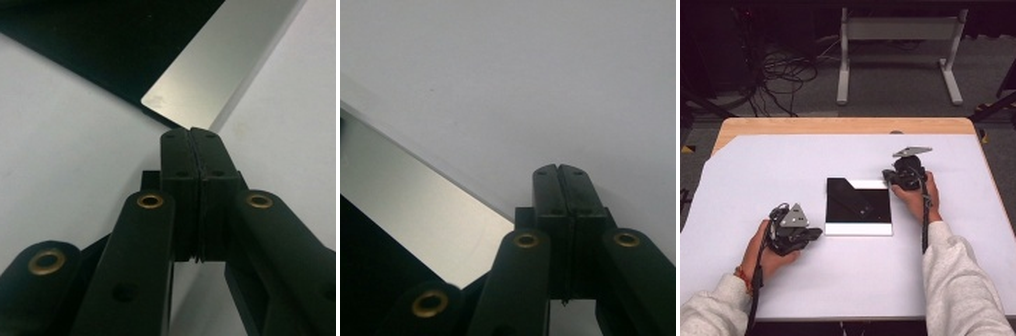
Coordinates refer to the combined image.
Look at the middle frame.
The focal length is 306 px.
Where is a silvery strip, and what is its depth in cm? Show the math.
Location: (417, 203)
Endpoints: (384, 229), (427, 167)
Size in the image = √((427 - 384)² + (229 - 167)²) = 75 px
Physical size ≈ 3.0 cm
Distance from the camera = focal length · physical size / size in the image = 306 · 3.0 / 75 = 12.2 cm
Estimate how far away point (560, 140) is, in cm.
13.6
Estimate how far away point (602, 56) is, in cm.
16.3
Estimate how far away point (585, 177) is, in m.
0.092
